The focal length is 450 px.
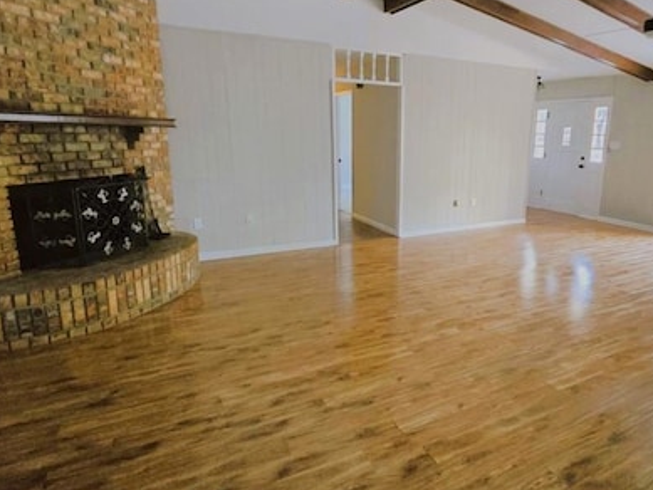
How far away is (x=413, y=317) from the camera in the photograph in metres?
3.60

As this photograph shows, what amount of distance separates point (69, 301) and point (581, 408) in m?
3.40

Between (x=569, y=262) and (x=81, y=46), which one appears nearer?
(x=81, y=46)

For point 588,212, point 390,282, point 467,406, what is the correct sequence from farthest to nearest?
point 588,212 → point 390,282 → point 467,406

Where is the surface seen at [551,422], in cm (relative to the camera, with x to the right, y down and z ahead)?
(119, 93, 223)

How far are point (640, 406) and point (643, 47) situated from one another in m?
5.24

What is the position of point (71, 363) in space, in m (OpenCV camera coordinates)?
(-1.56, 0.74, 3.16)

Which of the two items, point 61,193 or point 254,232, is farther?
point 254,232

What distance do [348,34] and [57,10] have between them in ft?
9.53

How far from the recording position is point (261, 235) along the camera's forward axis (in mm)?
5671

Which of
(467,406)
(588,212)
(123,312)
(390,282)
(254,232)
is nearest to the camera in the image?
(467,406)

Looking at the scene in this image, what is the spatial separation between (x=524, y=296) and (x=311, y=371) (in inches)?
86.5

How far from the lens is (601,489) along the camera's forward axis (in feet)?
5.85

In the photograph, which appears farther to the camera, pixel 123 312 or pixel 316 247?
pixel 316 247

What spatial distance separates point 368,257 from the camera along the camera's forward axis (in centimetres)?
539

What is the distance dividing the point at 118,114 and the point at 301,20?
2244 millimetres

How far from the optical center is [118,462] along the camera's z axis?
222cm

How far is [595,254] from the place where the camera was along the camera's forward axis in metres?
5.20

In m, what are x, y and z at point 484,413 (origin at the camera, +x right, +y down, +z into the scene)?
(0.86, 0.91, 2.35)

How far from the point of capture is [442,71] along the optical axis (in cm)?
609

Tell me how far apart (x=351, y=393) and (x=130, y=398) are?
1.22 metres

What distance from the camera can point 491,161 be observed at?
6.76 m

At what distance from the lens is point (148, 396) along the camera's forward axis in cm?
273
